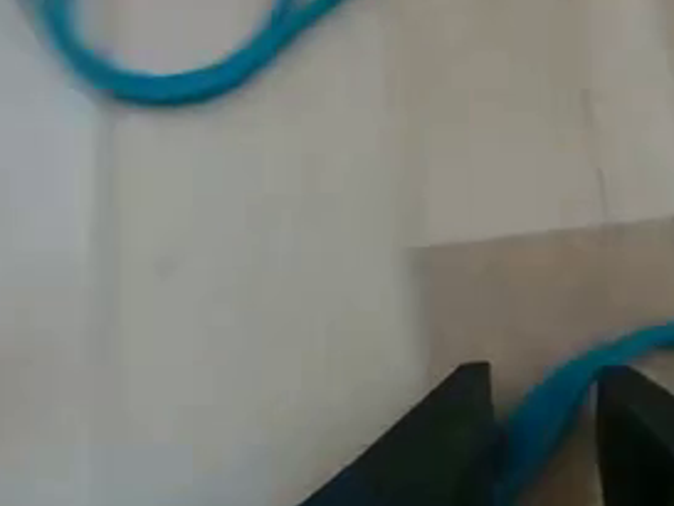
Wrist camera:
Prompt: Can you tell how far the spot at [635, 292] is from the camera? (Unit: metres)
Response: about 0.11 m

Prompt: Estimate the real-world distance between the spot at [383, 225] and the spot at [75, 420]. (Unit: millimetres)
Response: about 48 mm

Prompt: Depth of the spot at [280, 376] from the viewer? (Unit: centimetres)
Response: about 11 cm

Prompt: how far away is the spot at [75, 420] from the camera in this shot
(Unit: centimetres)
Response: about 11 cm

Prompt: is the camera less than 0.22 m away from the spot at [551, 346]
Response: yes

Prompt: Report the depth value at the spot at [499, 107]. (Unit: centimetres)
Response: about 12 cm

